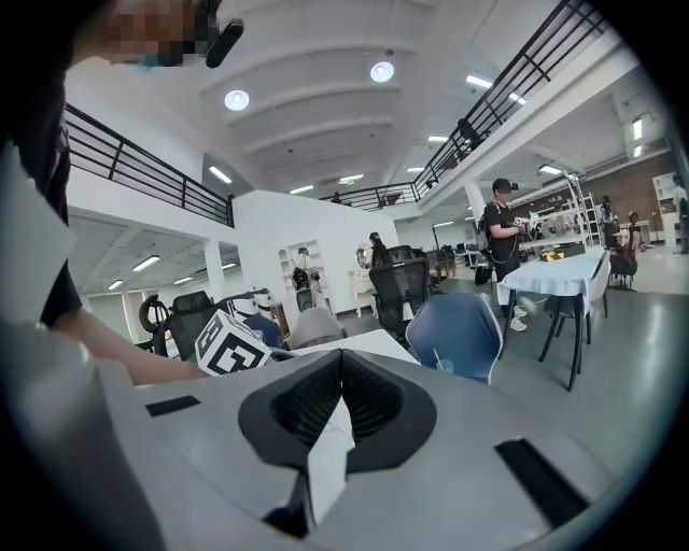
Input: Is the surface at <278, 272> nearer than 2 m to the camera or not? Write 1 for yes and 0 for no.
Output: 0
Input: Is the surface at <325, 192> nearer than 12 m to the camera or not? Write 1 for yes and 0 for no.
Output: 1
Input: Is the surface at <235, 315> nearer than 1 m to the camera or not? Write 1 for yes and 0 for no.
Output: 0
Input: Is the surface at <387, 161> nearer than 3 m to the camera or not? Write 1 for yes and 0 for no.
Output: 0
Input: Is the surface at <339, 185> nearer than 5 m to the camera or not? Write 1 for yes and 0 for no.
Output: 0
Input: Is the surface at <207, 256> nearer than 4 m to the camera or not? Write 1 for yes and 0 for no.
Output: 1
